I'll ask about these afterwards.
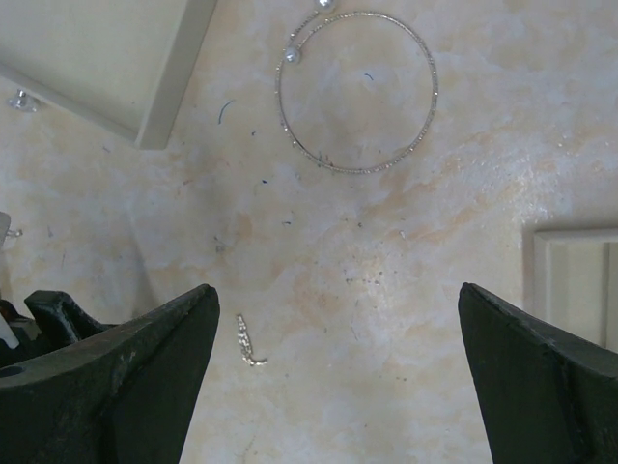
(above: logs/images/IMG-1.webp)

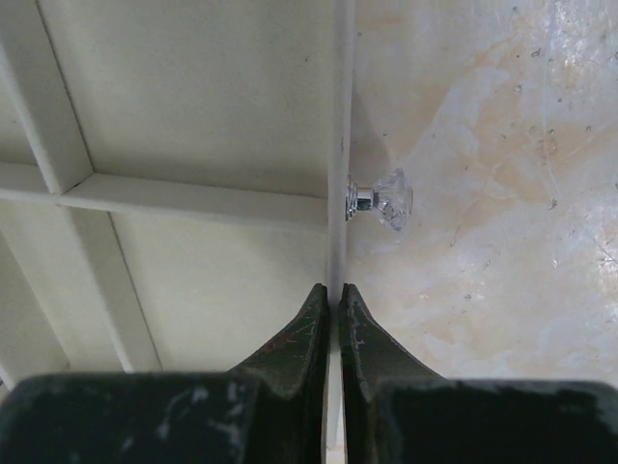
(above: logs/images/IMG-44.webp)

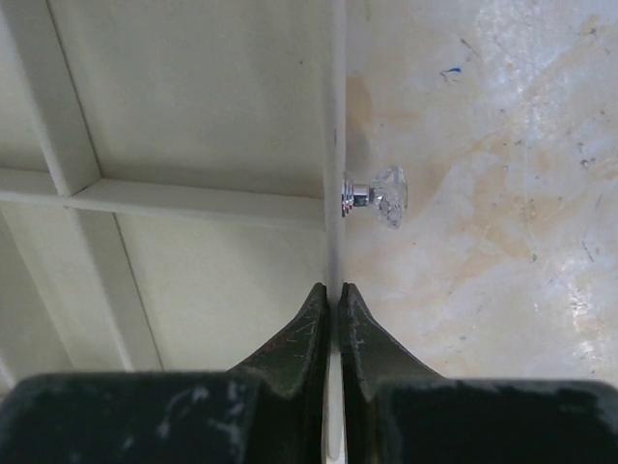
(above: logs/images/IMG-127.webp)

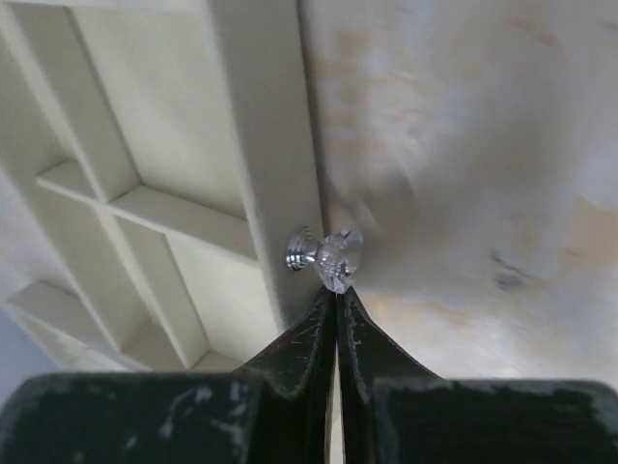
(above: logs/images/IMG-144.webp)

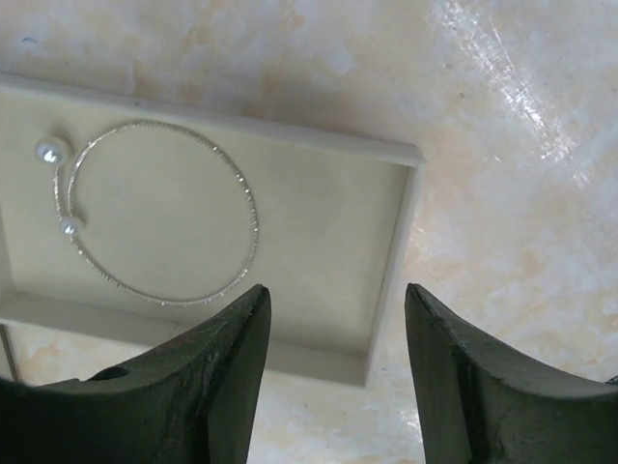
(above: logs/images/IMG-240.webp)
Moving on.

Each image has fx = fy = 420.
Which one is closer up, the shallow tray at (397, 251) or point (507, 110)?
point (507, 110)
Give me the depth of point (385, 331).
about 9.5 inches
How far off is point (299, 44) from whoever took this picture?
about 7.7 inches
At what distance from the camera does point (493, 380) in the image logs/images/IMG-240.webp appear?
about 2.6 inches
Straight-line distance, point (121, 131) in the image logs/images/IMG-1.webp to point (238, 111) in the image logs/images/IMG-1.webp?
about 3.5 inches
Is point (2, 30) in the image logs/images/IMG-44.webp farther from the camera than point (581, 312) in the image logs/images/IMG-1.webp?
no
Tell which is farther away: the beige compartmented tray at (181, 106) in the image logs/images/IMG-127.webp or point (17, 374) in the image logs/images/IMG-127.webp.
point (17, 374) in the image logs/images/IMG-127.webp
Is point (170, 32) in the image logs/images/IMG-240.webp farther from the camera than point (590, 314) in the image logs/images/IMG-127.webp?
yes
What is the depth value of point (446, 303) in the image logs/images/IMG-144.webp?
about 5.2 inches
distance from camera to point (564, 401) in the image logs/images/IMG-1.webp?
about 2.9 inches
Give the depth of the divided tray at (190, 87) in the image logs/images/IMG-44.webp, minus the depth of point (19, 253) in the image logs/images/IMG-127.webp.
-2.3 inches
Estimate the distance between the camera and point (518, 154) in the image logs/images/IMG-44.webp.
about 5.0 inches
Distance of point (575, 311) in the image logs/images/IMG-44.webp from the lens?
about 6.4 inches
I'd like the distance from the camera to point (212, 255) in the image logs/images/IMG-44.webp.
about 6.2 inches
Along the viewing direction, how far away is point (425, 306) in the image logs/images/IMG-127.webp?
about 7.2 inches
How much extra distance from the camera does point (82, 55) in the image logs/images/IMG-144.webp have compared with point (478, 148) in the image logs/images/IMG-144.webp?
about 2.2 inches
